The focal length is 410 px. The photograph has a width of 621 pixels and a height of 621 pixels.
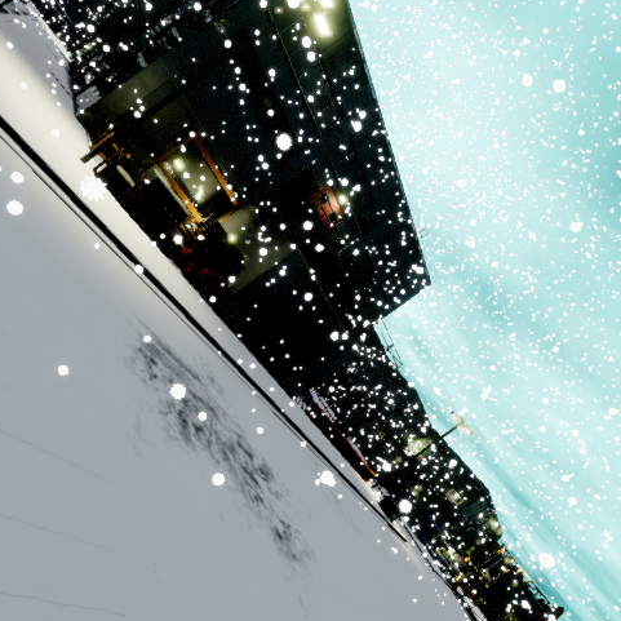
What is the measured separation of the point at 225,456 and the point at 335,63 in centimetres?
2315

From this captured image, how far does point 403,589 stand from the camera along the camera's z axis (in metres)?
18.1

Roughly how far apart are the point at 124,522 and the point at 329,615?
5770 millimetres

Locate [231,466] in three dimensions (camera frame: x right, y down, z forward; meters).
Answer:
(-1.65, 3.26, 8.39)

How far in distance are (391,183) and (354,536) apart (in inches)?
910

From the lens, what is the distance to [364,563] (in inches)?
558

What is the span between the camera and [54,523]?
340cm

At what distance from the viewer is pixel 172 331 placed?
11.2m

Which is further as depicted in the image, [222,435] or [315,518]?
[315,518]

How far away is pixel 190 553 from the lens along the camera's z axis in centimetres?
496

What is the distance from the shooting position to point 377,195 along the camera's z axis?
3005 centimetres

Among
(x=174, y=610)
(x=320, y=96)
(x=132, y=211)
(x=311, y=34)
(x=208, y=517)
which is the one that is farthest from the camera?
(x=320, y=96)

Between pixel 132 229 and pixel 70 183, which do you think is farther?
pixel 132 229

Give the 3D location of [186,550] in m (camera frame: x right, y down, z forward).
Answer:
(-1.54, 2.97, 4.92)

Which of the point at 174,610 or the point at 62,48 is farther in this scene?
the point at 62,48

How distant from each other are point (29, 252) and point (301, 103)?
2134 centimetres

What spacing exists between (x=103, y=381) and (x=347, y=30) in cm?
2448

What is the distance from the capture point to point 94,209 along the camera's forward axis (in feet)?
35.6

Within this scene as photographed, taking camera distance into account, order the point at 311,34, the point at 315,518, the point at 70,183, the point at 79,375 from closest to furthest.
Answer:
the point at 79,375, the point at 70,183, the point at 315,518, the point at 311,34

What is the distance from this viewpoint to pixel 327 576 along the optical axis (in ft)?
30.8

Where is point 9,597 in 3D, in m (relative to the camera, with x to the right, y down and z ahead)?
(-2.07, 1.97, 2.66)

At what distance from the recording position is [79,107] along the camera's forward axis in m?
22.3

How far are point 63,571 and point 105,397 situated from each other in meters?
2.71
